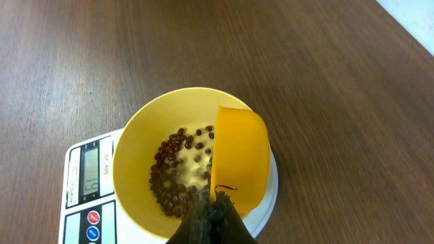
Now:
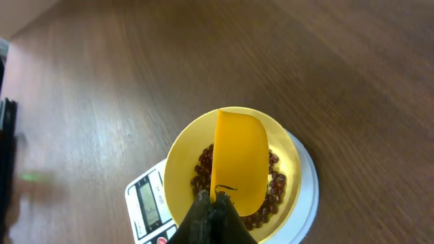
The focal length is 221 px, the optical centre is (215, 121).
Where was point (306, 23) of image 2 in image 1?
[305, 39]
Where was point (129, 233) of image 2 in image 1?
[57, 199]
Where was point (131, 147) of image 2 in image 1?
[88, 106]
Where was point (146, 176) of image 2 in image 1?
[97, 141]
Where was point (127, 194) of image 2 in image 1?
[69, 155]
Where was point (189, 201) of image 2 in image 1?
[139, 177]
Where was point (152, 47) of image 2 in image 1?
[144, 11]
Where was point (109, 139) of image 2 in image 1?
[66, 91]
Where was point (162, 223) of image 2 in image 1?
[100, 195]
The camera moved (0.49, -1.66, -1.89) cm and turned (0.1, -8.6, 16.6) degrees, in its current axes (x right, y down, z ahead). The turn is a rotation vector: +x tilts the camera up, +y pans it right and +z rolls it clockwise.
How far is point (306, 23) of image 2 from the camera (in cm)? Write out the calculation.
Match in image 1: (305, 39)
Lens distortion: small
Without the rotation = (305, 39) rotated by (-0.1, 8.6, -16.6) degrees = (316, 5)
Shift in y = 5 - 23 = -18 px
Pixels from centre = 5 - 121 = -116 px
Depth = (focal length * move down - pixels from centre * move ahead) / shift = (221 * (-1.66) - (-116) * (-1.89)) / (-18) = (-366.86 - 219.24) / (-18) = -586.1 / (-18) = 32.6 cm
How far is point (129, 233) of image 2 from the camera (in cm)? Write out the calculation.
Match in image 1: (57, 199)
Lens distortion: small
Without the rotation = (57, 199) rotated by (-0.1, 8.6, -16.6) degrees = (128, 227)
Shift in y = 227 - 233 = -6 px, too small to triangulate
Depth ≈ 28.3 cm
